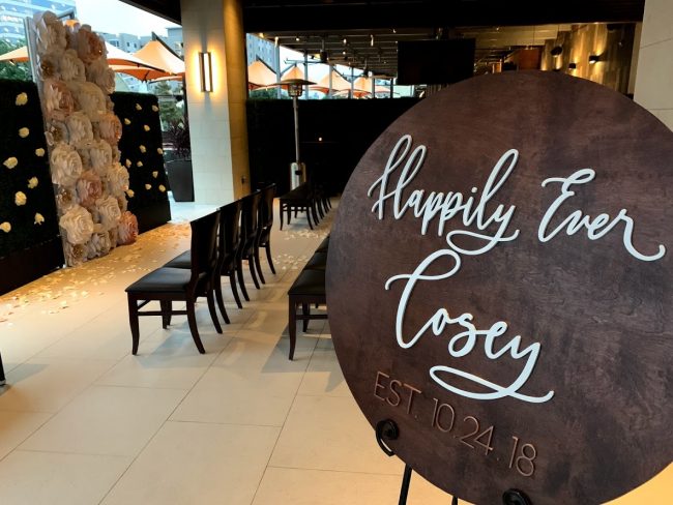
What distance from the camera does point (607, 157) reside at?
2.78 ft

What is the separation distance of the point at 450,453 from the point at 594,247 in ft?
1.57

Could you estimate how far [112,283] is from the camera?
5.04 metres

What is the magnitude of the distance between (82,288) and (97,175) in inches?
55.9

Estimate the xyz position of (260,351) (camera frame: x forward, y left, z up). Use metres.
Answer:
(3.54, 0.51, -0.66)

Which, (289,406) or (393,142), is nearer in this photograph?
(393,142)

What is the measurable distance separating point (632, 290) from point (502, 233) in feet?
0.73

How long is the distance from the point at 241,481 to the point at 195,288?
5.00 feet

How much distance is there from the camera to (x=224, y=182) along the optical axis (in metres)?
9.33

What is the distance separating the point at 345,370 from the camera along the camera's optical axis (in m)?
1.19

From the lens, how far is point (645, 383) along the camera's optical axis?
2.68 ft

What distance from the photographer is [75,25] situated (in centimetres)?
544

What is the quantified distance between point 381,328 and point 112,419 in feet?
7.10

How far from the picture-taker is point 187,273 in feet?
11.9

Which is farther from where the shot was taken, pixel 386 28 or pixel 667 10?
pixel 386 28

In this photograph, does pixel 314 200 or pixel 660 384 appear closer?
pixel 660 384

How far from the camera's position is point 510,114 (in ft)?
3.12

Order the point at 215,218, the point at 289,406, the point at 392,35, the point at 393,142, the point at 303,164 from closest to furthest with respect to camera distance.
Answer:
the point at 393,142, the point at 289,406, the point at 215,218, the point at 303,164, the point at 392,35

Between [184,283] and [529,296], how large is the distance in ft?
9.35

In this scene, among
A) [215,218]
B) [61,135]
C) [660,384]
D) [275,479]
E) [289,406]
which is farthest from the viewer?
[61,135]

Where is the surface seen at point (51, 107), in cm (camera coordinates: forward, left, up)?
(501, 271, 138)

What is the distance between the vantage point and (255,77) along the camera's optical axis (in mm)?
10516

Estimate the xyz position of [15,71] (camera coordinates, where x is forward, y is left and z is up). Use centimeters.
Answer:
(520, 317, 178)
